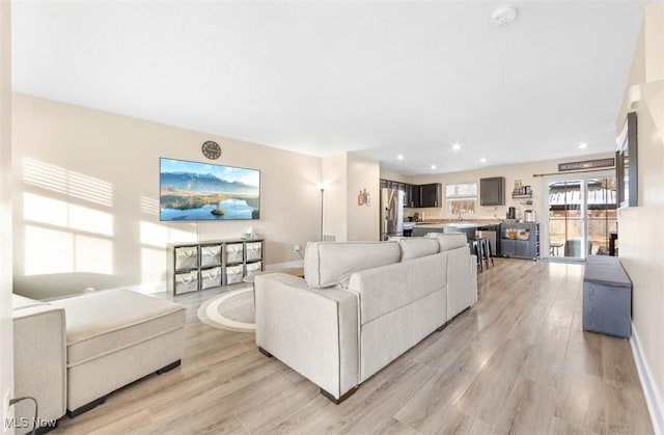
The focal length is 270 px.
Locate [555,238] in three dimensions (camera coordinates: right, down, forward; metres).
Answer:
(5.38, 0.50, 6.61)

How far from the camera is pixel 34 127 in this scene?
3.03 metres

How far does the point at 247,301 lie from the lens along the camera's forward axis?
3420 mm

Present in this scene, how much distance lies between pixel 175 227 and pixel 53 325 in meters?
2.99

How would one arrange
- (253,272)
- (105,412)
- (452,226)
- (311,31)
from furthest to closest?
(452,226), (253,272), (311,31), (105,412)

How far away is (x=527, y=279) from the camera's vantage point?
446 centimetres

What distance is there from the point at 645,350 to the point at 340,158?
16.2 feet

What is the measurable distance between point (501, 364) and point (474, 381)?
13.8 inches

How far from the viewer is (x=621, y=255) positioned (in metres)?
3.29

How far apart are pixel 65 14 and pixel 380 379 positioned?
10.6ft

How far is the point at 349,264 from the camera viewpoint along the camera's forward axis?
1.78 metres

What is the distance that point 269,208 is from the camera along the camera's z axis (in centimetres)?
529

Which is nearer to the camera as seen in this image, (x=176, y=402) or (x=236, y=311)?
(x=176, y=402)

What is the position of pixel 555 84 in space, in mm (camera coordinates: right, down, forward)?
(2275, -1351, 2793)

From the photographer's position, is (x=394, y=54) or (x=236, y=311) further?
(x=236, y=311)

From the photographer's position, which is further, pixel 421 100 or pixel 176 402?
pixel 421 100

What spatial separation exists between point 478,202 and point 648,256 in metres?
6.26

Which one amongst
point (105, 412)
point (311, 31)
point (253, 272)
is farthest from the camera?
point (253, 272)

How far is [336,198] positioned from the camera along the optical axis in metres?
5.97

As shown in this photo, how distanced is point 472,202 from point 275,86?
6.89 m

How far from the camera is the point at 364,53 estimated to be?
7.47ft

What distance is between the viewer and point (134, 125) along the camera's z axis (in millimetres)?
3719

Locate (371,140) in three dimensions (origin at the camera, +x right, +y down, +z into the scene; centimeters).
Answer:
(70, -135, 482)
